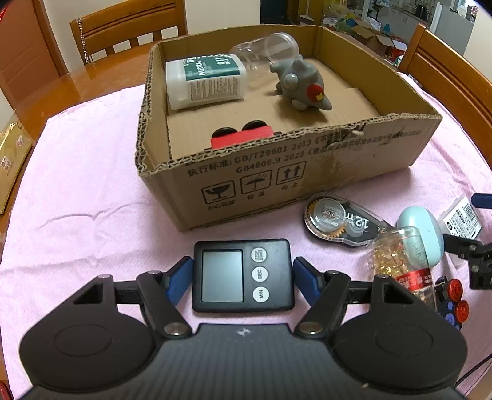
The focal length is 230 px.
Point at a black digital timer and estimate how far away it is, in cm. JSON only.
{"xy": [221, 277], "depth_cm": 14.4}
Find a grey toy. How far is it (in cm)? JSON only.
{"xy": [301, 89], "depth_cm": 19.1}
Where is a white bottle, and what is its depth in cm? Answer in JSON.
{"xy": [206, 80], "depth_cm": 20.0}
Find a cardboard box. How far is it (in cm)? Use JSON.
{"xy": [277, 172], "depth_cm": 14.1}
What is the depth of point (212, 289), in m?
0.140
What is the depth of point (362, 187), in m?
0.194
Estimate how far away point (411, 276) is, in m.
0.112
